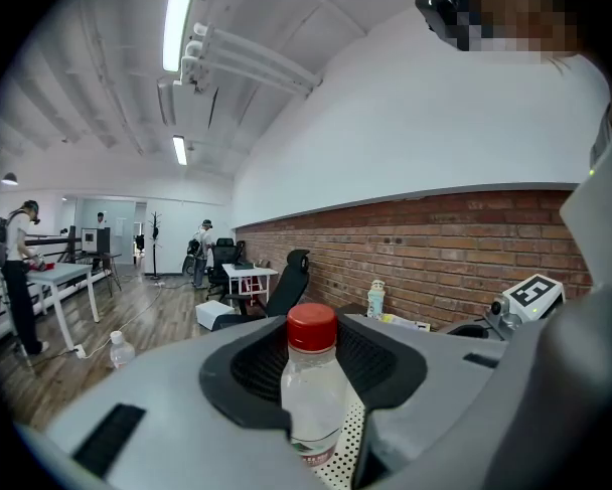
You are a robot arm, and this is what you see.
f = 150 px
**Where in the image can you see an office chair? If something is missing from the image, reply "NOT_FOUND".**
(286, 282)

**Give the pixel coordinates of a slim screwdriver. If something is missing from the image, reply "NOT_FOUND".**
NOT_FOUND

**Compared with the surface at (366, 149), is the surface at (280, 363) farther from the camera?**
no

